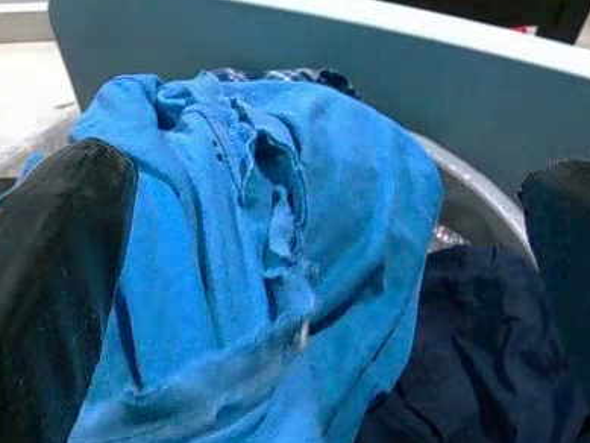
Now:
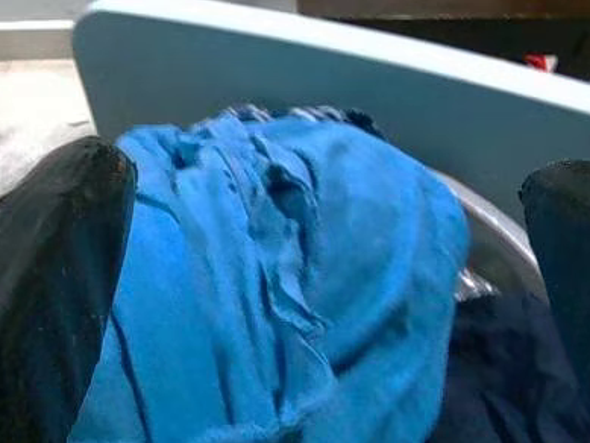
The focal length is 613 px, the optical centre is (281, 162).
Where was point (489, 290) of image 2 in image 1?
[460, 242]
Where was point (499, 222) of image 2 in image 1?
[472, 178]
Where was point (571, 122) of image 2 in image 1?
[539, 77]
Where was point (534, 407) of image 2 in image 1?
[502, 346]
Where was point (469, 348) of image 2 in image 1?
[440, 297]
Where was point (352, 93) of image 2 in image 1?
[330, 56]
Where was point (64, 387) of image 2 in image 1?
on the gripper
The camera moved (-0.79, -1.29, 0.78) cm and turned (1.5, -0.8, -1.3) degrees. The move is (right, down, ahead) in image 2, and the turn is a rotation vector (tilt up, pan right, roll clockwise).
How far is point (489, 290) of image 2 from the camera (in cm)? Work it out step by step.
Match in image 1: (460, 242)
Lens distortion: small
With the camera's turn undone = (460, 242) rotated by (-1.5, 0.8, 1.3) degrees = (468, 263)
Shift in y = 263 − 290 = -27 px
Pixels from centre = 263 − 162 = 101 px
Depth = (focal length × move down − pixels from centre × move ahead) ÷ shift = (613 × (-1.29) − 101 × 0.78) ÷ (-27) = (-790.77 − 78.78) ÷ (-27) = -869.55 ÷ (-27) = 32.2 cm
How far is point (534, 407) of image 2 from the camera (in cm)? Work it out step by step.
Match in image 1: (502, 346)
Lens distortion: small
With the camera's turn undone = (502, 346) rotated by (-1.5, 0.8, 1.3) degrees = (509, 370)
Shift in y = 370 − 407 = -37 px
Pixels from centre = 370 − 162 = 208 px
Depth = (focal length × move down − pixels from centre × move ahead) ÷ shift = (613 × (-1.29) − 208 × 0.78) ÷ (-37) = (-790.77 − 162.24) ÷ (-37) = -953.01 ÷ (-37) = 25.8 cm
